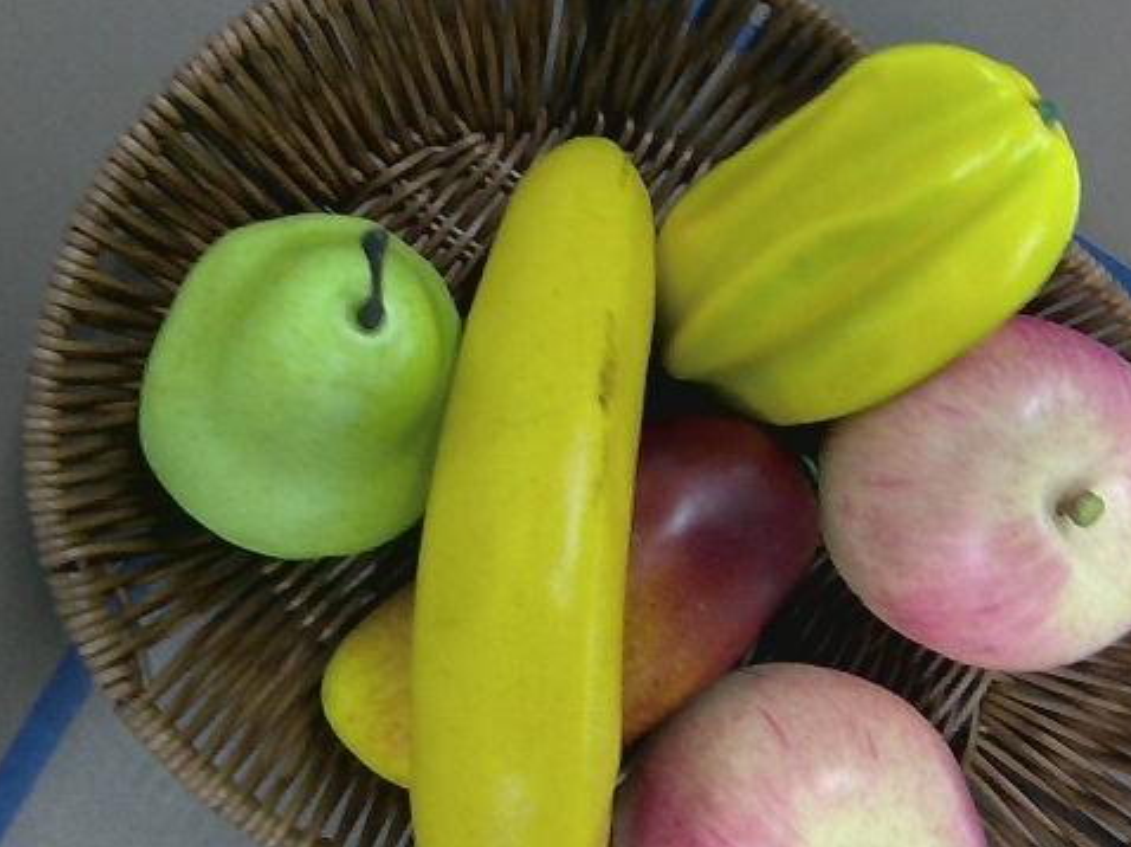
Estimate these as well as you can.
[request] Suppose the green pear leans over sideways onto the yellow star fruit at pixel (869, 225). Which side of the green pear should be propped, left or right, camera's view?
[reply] Right
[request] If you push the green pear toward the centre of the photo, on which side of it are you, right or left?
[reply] Left
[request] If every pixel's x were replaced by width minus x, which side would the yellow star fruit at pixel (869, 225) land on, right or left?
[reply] Left
